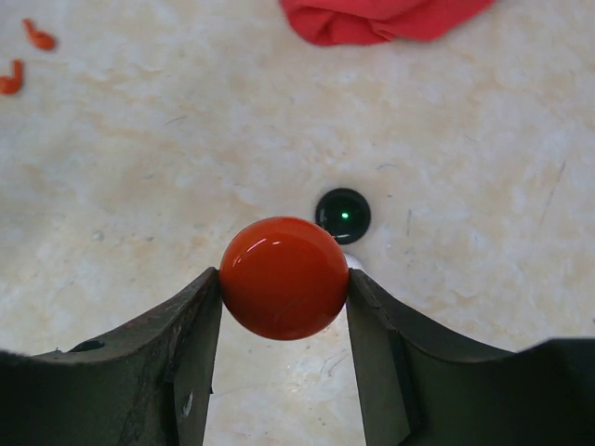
1. At what distance from the camera does point (169,268) appear (mm)? Roughly is fine. Spell it out.
three hundred thirteen millimetres
2. At what distance from the camera does point (328,223) appear (mm)? Roughly is fine. Spell it out.
three hundred eight millimetres
3. At what distance from the camera does point (465,396) appear (mm)? Roughly is fine. Spell it out.
fifty-three millimetres
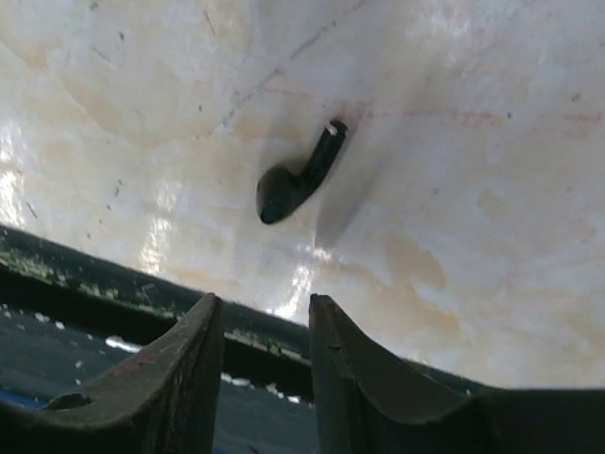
4. At what distance from the camera does point (128,182) appear (mm)? Roughly is fine. Spell it out.
one hundred forty-six millimetres
5. At what distance from the camera does point (358,317) appear (mm)? Roughly is fine. Spell it out.
one hundred seventy-five millimetres
6. At what distance from the camera does point (551,394) appear (mm)? Roughly is fine. Spell it out.
thirty-six millimetres
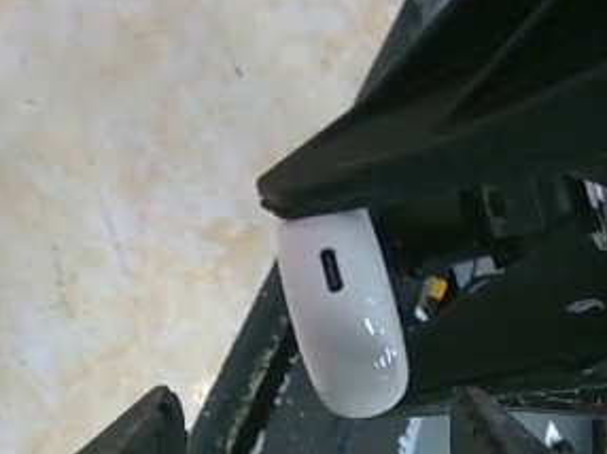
7. At what distance from the camera does point (531,5) appear (mm)? Roughly is fine. Spell it out.
one hundred eighty millimetres
8. At what distance from the camera does point (529,215) appear (mm)? Roughly is fine. Spell it out.
four hundred ninety-six millimetres
9. At what distance from the camera does point (330,11) appear (mm)? Roughly is fine. Spell it out.
six hundred nine millimetres
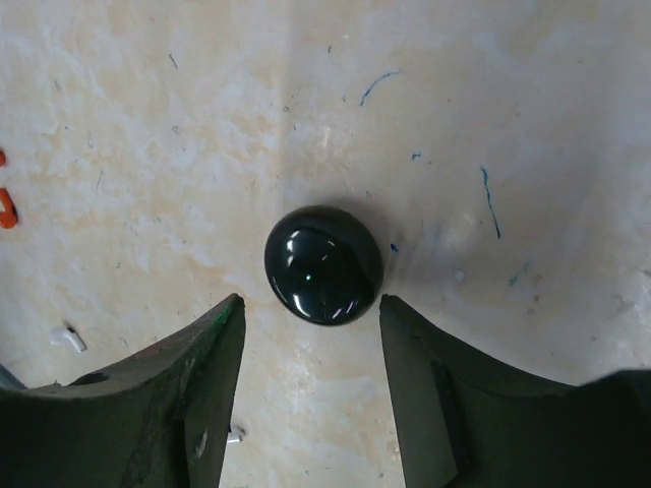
10. At what distance from the camera does point (450,446) appear (mm)? Roughly is fine. Spell it out.
seventy-four millimetres
11. At what distance from the camera does point (278,243) appear (mm)? Roughly is fine. Spell it out.
one hundred fifty-six millimetres
12. At what distance from the camera does point (393,426) appear (mm)? Roughly is fine. Spell it out.
one hundred eighty millimetres
